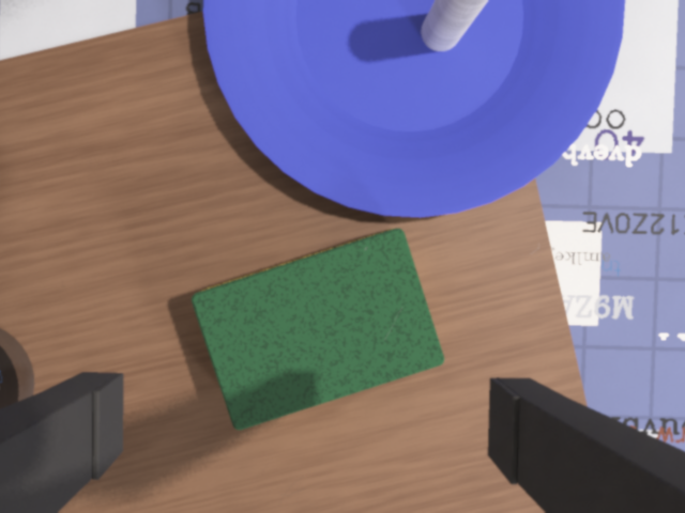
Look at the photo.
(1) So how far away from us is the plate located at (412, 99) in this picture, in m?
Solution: 0.273 m
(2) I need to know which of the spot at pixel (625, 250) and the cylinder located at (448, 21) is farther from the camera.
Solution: the spot at pixel (625, 250)
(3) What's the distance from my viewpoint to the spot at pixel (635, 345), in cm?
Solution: 28.6 cm
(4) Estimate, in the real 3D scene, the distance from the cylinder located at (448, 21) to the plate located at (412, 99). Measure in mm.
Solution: 42 mm
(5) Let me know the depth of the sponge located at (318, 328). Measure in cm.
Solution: 25.0 cm
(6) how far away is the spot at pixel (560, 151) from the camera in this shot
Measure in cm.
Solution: 26.4 cm
